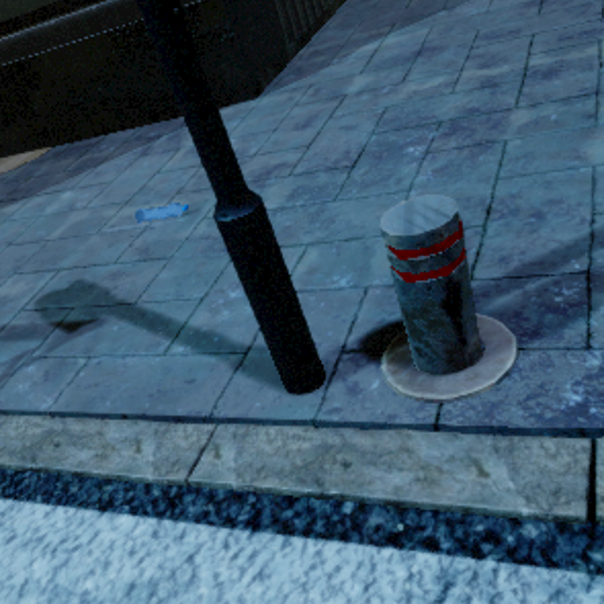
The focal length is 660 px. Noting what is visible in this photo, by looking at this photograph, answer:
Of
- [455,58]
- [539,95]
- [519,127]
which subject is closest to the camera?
[519,127]

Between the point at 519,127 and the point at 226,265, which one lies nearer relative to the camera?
the point at 226,265

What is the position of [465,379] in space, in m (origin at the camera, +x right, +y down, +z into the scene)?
(0.52, 0.26, 2.13)

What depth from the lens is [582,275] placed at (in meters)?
2.43

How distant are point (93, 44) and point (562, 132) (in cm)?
414

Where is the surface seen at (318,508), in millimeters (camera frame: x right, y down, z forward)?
(46, 647, 1977)

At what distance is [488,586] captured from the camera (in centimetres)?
162

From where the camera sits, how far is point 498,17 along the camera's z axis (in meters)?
5.36

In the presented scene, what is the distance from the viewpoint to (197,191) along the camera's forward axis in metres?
4.34

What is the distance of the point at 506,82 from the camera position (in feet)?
13.8

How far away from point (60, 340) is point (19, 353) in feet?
0.77

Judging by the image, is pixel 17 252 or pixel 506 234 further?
pixel 17 252

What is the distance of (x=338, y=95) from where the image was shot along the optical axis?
16.6 ft

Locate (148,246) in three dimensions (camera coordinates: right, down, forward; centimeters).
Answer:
(-91, -31, 385)

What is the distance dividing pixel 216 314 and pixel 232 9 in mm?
3369

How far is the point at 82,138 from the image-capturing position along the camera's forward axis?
6.44m

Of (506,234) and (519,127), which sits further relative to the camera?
(519,127)

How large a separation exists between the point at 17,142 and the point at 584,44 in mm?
5216

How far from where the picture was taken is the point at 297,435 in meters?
2.21

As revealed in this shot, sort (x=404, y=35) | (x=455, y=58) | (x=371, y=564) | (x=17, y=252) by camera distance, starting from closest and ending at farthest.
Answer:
(x=371, y=564) → (x=17, y=252) → (x=455, y=58) → (x=404, y=35)

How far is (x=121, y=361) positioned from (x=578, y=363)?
6.10 ft

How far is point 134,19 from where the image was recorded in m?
5.63

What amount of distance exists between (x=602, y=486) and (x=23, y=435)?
221cm
